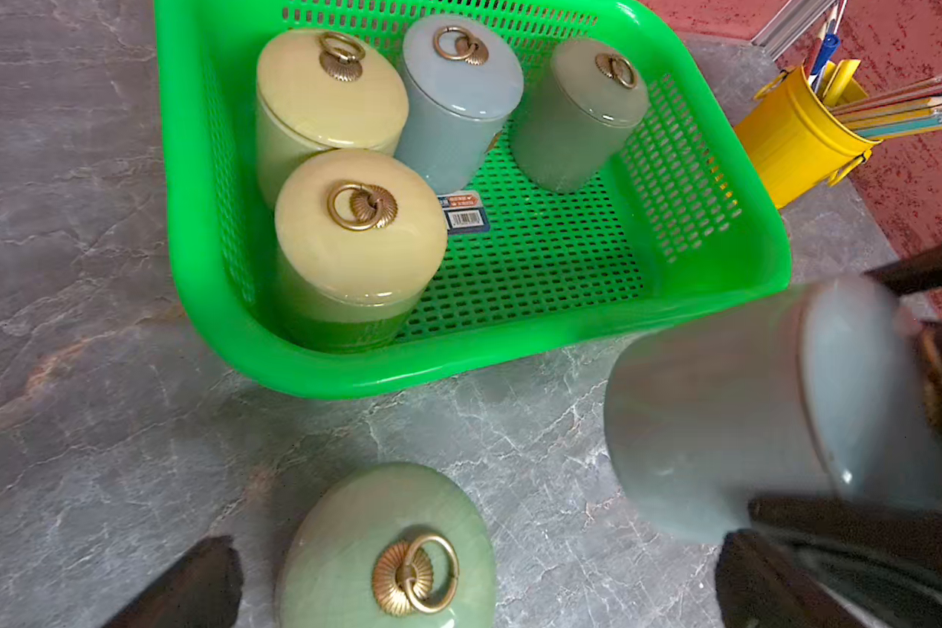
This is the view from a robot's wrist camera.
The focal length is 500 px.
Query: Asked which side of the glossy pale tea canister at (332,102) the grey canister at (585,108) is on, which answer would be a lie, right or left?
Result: Left.
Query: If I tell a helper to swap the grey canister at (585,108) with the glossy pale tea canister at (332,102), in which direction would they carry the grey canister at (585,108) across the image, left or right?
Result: Left.
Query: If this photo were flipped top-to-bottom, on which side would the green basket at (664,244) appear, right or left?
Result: Right.
